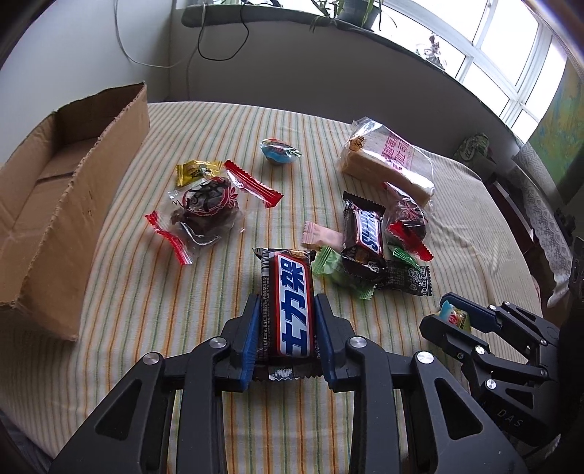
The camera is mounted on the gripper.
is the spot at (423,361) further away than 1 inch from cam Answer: Yes.
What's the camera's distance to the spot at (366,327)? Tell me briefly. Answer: Roughly 5.3 inches.
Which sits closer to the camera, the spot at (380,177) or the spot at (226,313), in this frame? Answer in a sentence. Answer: It looks like the spot at (226,313) is nearer.
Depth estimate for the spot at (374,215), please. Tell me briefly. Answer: Looks like 6.8 inches.
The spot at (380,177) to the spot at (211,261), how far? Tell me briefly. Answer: About 7.1 inches.
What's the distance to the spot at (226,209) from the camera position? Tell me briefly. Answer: About 5.4 inches.
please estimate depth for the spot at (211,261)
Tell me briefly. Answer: Approximately 5.5 inches.
